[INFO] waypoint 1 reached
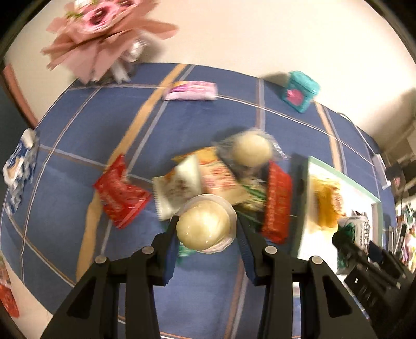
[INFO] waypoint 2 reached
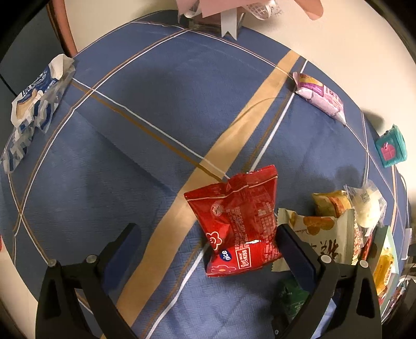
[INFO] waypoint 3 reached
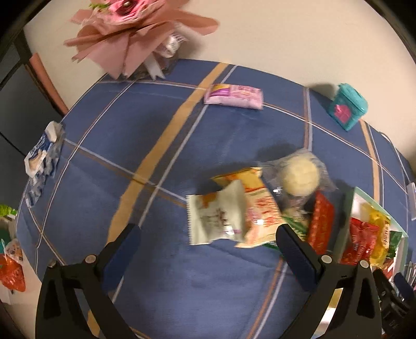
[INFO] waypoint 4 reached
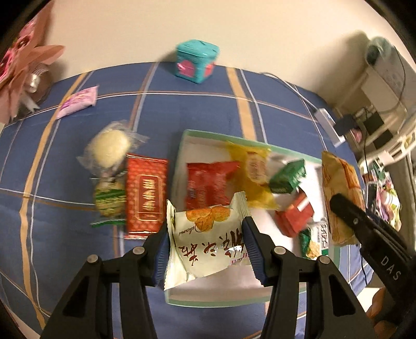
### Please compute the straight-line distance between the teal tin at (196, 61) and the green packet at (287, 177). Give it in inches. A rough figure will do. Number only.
11

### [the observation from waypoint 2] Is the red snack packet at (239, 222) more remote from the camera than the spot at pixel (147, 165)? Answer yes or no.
no

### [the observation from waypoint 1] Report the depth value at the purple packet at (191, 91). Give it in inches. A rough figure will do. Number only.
11

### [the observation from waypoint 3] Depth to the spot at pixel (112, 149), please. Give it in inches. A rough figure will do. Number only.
10

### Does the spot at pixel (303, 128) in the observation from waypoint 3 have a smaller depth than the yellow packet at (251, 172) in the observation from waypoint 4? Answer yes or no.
no

